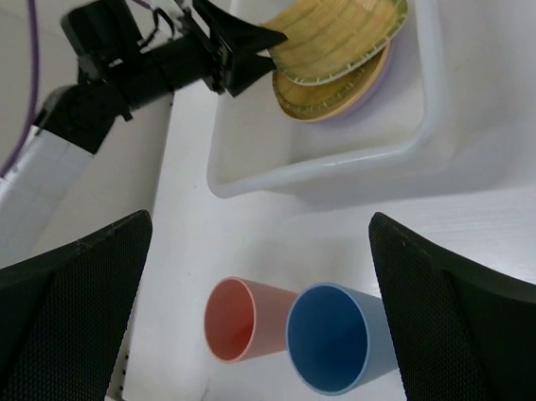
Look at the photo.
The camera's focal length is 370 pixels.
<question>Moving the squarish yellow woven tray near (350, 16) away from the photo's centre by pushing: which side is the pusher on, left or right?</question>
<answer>left</answer>
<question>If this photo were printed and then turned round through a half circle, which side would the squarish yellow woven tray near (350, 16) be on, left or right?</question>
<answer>left</answer>
